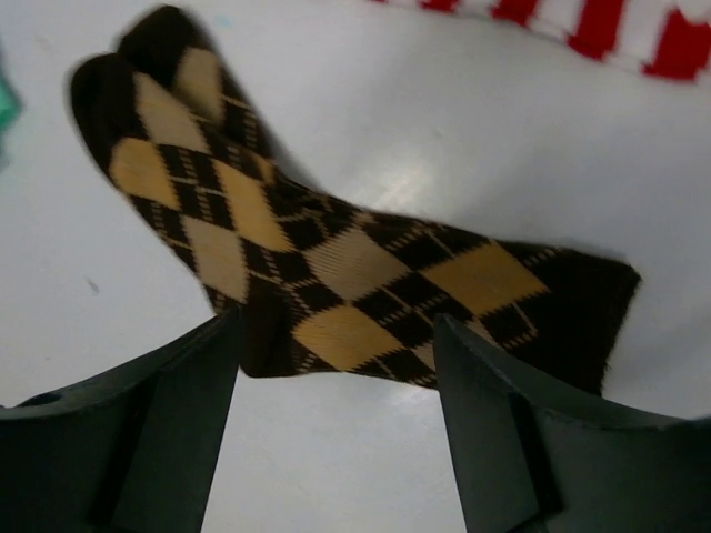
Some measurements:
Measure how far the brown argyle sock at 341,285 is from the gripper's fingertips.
6.0 cm
